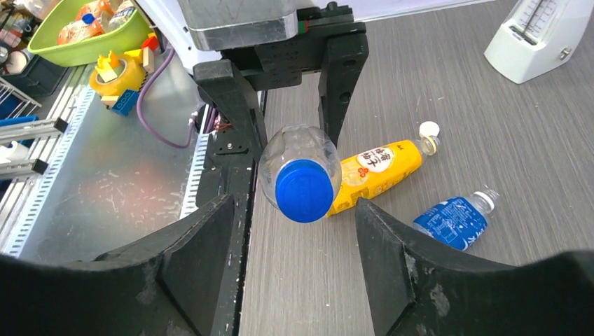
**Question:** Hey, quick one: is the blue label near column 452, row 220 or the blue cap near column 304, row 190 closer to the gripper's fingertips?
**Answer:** blue cap

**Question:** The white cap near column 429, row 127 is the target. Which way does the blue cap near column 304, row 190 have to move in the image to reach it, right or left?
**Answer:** right

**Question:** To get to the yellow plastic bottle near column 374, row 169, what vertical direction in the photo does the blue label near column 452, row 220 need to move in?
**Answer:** up

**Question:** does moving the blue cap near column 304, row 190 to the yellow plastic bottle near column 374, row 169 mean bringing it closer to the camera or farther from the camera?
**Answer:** farther

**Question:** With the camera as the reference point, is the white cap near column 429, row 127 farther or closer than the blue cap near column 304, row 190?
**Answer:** farther

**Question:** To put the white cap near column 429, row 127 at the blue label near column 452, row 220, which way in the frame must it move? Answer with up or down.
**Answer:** down

